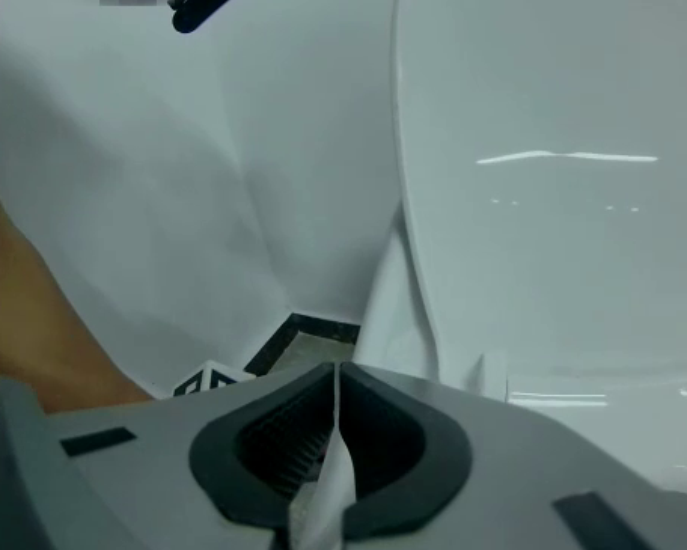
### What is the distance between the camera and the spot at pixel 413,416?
Approx. 2.5 in.

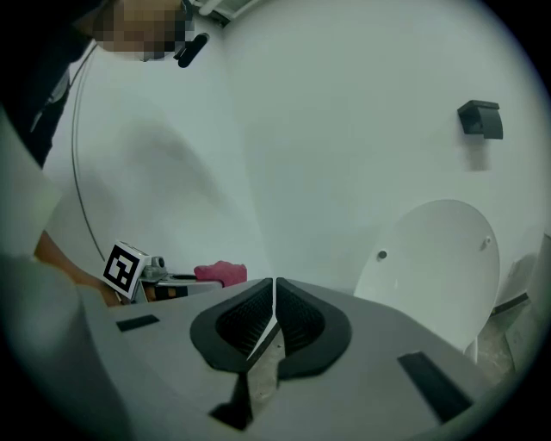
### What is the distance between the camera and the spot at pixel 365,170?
Approx. 17.0 in.

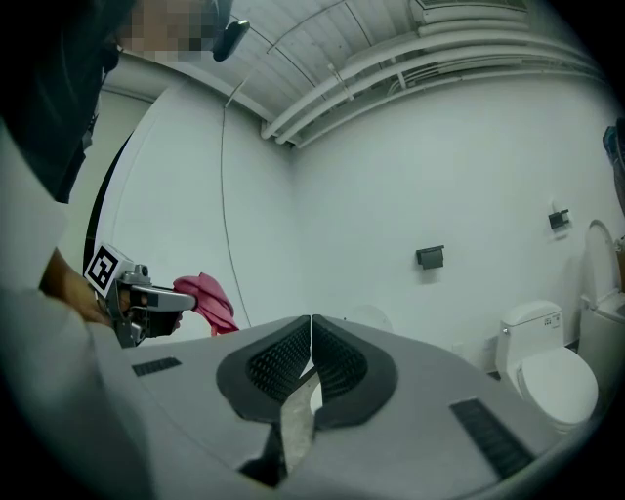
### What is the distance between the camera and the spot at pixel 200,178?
Approx. 32.5 in.

